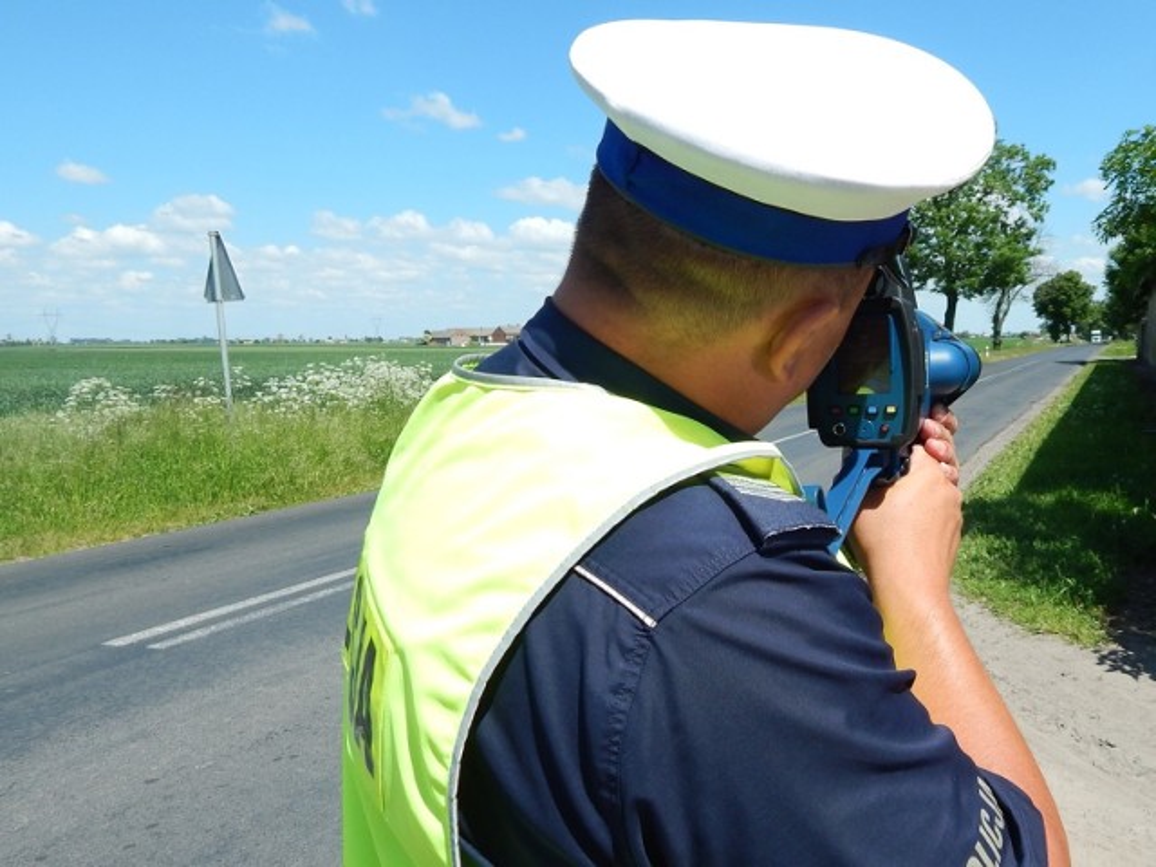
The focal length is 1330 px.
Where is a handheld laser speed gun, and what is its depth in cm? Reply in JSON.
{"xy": [884, 391], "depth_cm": 101.2}
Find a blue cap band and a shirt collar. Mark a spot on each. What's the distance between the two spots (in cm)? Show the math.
Blue cap band: pixel (743, 214), depth ≈ 82.8 cm
Shirt collar: pixel (596, 367), depth ≈ 88.5 cm
Difference in the image plane ≈ 12.9 cm
Depth difference = 88.5 - 82.8 = 5.7 cm
Distance = √(difference in the image plane² + depth difference²) = √(12.9² + 5.7²) = 14.1 cm
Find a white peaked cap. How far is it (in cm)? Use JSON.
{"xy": [781, 132], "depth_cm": 80.3}
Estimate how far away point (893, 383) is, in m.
1.010
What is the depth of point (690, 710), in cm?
73.5
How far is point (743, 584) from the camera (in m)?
0.756
